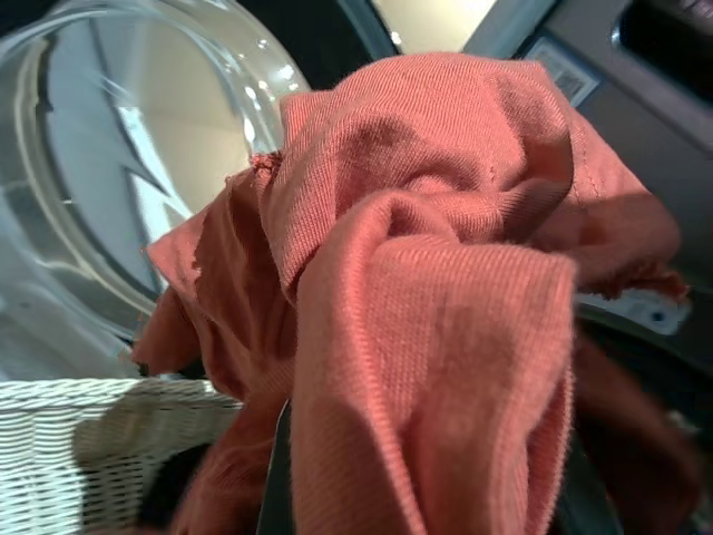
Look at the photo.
Please report the distance between the lens and the point at (582, 99).
A: 14.3 centimetres B: 50.2 centimetres C: 26.8 centimetres D: 94.2 centimetres
Answer: C
How much distance lies between the point at (601, 77) and the point at (594, 80), point to point in cm?
Answer: 0.4 centimetres.
Find the difference in distance from the camera, the point at (162, 96) versus the point at (594, 80).
A: 4.4 centimetres B: 6.4 centimetres
Answer: A
Pick the nearer of the point at (689, 47) and the point at (138, 425).
A: the point at (689, 47) B: the point at (138, 425)
Answer: A
Tell me how far into the scene the point at (601, 77) sits, measured from the camera.
A: 13.6 centimetres B: 26.0 centimetres
Answer: B
How far does the camera sit from the point at (280, 90)?
A: 3.5 centimetres B: 13.9 centimetres C: 7.0 centimetres D: 27.6 centimetres
Answer: D
